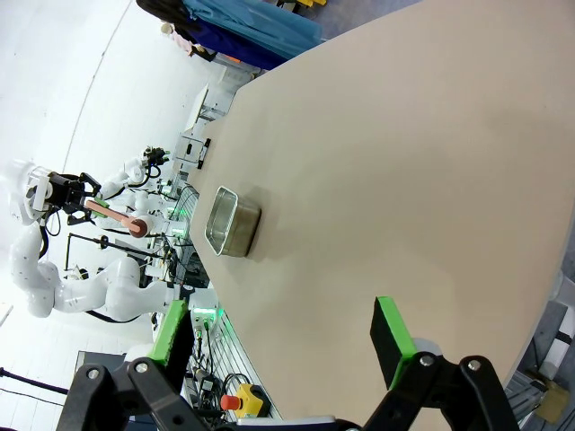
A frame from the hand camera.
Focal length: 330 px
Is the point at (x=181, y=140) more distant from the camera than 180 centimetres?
Yep.
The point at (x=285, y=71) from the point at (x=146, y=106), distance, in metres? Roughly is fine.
4.62 metres.
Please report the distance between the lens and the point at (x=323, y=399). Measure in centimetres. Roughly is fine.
33 centimetres.
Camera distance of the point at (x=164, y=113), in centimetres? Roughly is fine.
472 centimetres.
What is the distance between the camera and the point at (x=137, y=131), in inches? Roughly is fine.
180 inches.
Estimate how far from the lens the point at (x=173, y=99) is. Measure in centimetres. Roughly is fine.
474 centimetres.
